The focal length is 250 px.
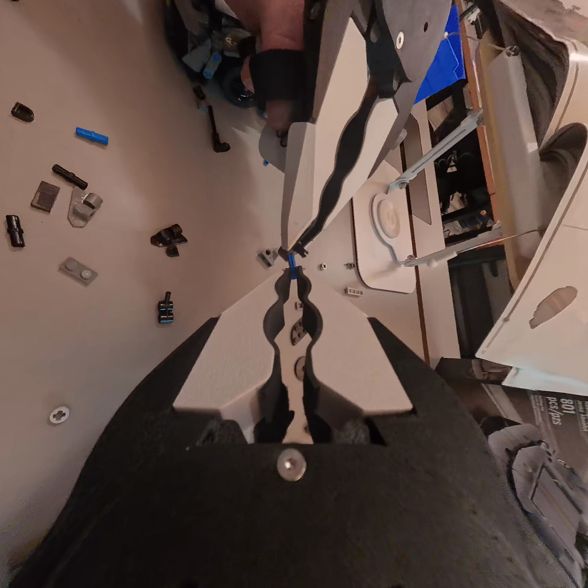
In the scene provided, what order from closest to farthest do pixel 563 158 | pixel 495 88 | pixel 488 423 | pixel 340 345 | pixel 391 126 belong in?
pixel 340 345, pixel 391 126, pixel 563 158, pixel 495 88, pixel 488 423

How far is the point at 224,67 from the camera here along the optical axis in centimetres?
20.9

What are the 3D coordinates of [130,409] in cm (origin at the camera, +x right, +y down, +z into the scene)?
(-4.2, 3.0, 6.3)

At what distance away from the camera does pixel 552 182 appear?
0.217 m

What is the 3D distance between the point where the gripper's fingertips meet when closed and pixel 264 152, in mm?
76

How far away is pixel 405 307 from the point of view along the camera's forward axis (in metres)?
0.404

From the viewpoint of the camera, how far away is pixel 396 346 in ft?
0.272

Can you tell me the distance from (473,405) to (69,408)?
0.470 meters

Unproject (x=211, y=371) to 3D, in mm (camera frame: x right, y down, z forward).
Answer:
(-24, 23, 73)

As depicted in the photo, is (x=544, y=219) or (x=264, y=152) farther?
(x=544, y=219)

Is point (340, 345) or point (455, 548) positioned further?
point (340, 345)

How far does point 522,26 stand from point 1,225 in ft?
1.458

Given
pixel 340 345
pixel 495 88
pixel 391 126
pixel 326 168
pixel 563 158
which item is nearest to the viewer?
pixel 340 345

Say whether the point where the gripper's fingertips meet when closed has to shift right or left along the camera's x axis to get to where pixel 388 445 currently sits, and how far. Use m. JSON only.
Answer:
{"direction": "right", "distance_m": 0.021}

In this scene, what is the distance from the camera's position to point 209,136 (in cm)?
21.5

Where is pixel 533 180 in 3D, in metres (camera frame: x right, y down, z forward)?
(0.214, -0.101, 0.220)

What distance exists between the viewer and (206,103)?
0.705ft

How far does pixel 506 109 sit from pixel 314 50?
0.258m

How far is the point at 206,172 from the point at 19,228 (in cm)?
12.6

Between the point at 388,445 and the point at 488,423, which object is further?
the point at 488,423

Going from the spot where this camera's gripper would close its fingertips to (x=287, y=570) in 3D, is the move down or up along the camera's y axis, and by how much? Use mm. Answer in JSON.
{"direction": "down", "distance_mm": 57}

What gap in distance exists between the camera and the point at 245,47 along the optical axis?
0.561 feet

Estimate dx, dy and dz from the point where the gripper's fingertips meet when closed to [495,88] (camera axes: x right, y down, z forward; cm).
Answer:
(20.6, -19.6, 10.1)

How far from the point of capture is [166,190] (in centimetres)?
18.5

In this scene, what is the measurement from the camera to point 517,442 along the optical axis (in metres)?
0.330

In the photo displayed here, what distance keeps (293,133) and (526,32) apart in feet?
0.986

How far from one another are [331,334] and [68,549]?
0.245ft
